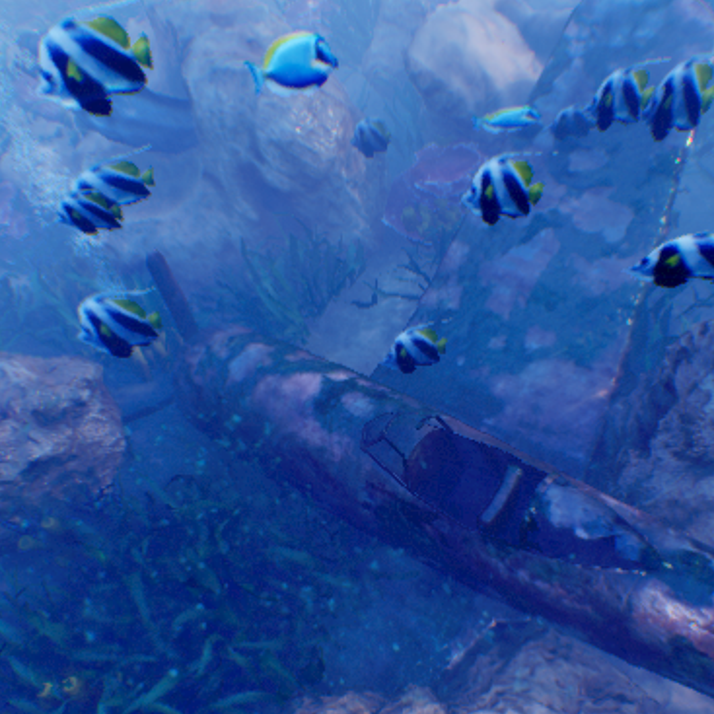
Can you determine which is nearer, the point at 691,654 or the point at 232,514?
the point at 691,654

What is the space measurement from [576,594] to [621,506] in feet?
2.47

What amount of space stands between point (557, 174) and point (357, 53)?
768 centimetres

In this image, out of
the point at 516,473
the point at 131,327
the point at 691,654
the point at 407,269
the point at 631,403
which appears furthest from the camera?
the point at 407,269

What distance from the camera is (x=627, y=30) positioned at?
792cm

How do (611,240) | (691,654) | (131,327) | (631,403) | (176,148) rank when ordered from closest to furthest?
(691,654) < (131,327) < (631,403) < (611,240) < (176,148)

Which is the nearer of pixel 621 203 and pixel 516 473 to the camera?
pixel 516 473

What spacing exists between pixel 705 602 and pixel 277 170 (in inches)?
302

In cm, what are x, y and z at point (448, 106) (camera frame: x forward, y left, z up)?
(956, -134, 348)

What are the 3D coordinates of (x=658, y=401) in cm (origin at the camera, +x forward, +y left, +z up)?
(567, -282, -44)

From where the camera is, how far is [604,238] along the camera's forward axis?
23.3 ft

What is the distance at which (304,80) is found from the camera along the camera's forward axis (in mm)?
5085

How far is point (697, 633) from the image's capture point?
3.74m

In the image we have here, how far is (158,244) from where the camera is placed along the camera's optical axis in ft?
32.9

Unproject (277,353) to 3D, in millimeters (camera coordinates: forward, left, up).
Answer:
(6814, 837, -10)

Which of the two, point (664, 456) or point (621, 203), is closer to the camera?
point (664, 456)

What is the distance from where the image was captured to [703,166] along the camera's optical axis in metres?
9.67

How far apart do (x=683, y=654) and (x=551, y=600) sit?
958mm

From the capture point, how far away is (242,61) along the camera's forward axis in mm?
9569

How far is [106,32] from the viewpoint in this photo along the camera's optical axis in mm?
3947

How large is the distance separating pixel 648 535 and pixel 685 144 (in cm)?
493

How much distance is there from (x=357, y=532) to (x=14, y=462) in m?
3.56

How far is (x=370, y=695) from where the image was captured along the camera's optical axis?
4858 millimetres
